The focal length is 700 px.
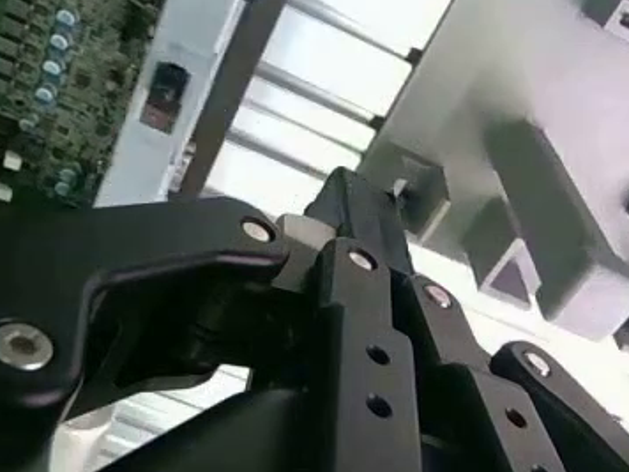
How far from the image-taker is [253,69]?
342 millimetres

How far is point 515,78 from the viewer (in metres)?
0.351

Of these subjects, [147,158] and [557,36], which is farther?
[557,36]

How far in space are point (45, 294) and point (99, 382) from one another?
23 millimetres

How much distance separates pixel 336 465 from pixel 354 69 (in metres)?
0.306

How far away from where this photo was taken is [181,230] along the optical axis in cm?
10.7

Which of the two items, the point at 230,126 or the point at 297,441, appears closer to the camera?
the point at 297,441

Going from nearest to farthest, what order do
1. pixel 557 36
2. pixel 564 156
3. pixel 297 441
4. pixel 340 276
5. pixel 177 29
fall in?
pixel 297 441 → pixel 340 276 → pixel 177 29 → pixel 557 36 → pixel 564 156

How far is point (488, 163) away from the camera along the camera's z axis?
37.5 centimetres

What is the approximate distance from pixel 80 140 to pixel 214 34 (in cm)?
20.5

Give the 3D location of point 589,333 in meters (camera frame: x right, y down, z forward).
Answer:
(0.101, 0.036, 0.258)

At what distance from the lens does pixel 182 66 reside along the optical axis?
0.186m

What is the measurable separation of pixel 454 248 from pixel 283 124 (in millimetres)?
121

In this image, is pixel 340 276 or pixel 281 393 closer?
pixel 281 393

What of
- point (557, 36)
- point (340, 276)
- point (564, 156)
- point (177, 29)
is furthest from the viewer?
point (564, 156)

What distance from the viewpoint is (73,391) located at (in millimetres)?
73

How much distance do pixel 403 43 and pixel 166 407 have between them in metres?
0.289

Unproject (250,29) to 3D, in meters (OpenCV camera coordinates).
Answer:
(-0.030, -0.097, 0.329)

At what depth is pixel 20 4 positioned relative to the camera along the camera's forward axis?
322mm

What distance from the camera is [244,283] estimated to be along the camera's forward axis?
0.367ft

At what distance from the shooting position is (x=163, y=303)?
10.5 cm

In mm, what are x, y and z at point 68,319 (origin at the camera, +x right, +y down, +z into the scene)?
(-28, 10, 80)

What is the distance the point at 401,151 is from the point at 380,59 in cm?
5.0
